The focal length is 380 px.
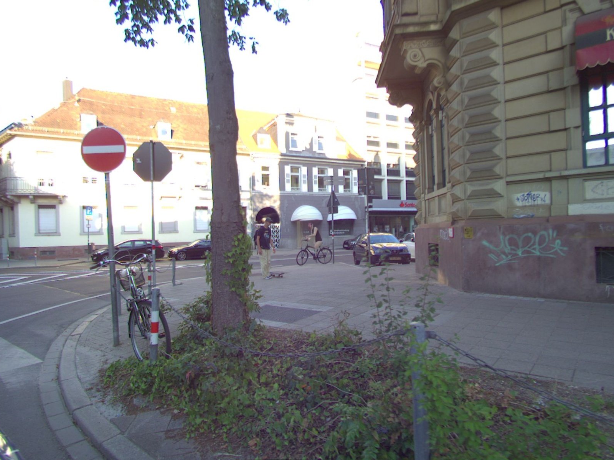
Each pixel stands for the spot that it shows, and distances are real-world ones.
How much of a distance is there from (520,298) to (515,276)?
397 mm

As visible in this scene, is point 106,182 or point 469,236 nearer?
point 469,236

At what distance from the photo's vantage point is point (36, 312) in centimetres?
752

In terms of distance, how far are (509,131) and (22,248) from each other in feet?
94.5

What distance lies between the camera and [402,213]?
4179 cm

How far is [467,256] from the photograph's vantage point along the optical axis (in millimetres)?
7097

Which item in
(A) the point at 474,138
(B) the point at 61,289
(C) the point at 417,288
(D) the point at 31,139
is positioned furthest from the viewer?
(D) the point at 31,139

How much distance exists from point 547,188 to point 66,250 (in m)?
28.4

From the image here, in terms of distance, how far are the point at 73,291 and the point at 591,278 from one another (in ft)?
39.5

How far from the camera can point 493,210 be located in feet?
22.5

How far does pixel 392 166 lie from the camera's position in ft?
143

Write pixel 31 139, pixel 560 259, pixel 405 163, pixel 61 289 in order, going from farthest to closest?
1. pixel 405 163
2. pixel 31 139
3. pixel 61 289
4. pixel 560 259

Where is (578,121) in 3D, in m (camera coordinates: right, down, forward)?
(4.18, -1.64, 6.17)

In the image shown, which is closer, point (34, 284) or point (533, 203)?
point (533, 203)

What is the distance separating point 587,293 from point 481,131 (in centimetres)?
301

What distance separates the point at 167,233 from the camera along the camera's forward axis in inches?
1154

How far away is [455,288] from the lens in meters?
7.57

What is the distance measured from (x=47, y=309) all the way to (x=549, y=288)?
954cm

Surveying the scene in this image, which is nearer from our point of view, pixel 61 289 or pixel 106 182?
pixel 61 289

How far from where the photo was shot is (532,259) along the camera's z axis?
21.3ft

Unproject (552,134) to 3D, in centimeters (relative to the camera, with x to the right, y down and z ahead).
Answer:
(396, -151, 644)

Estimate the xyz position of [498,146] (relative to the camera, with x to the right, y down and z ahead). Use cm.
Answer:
(325, -139, 675)

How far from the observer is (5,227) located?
2640cm
